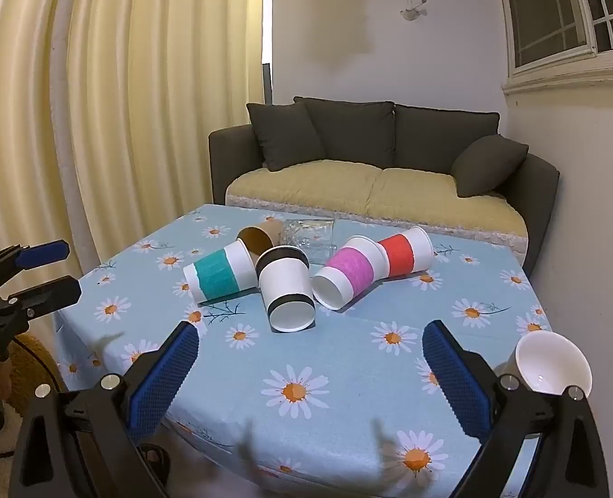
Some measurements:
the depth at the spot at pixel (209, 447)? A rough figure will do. 23 cm
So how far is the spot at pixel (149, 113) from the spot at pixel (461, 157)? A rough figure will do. 130 cm
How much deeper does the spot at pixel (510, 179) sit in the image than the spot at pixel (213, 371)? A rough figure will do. 56 cm
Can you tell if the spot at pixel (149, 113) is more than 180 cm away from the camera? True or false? false
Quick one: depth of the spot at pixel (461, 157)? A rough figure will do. 101 cm
